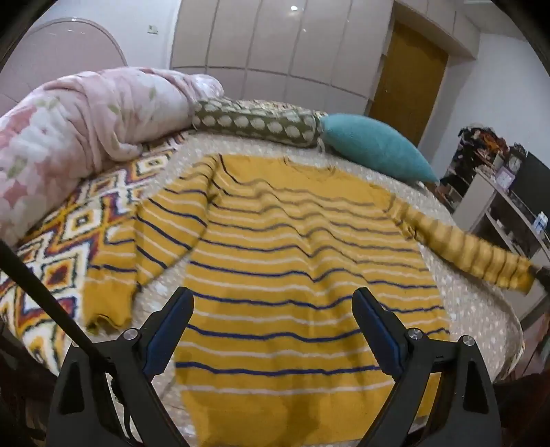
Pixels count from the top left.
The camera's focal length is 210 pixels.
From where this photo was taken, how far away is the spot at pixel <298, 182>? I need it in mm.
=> 430
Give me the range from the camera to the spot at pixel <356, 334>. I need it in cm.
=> 19.2
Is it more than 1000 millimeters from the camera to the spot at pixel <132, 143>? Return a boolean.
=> false
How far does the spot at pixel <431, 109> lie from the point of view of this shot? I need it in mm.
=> 2191
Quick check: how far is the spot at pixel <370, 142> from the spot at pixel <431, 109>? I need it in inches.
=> 126.0
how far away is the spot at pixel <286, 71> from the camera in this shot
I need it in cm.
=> 167.5
